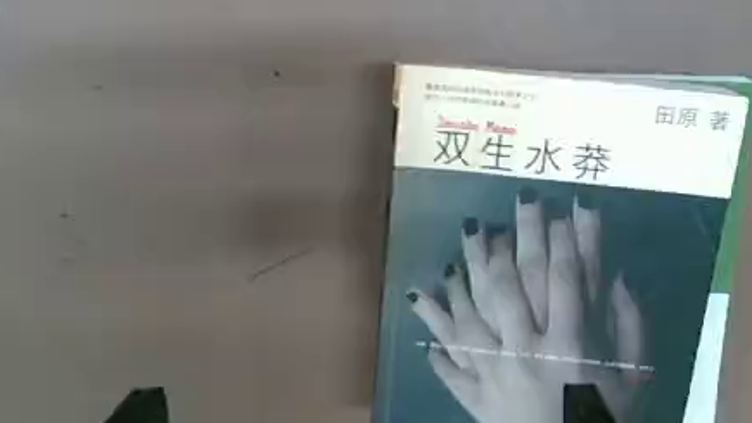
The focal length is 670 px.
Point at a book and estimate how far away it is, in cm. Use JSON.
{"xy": [566, 211], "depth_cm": 33.4}
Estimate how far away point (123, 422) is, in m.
0.12
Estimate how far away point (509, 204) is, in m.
0.33
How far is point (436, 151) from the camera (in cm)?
32.9
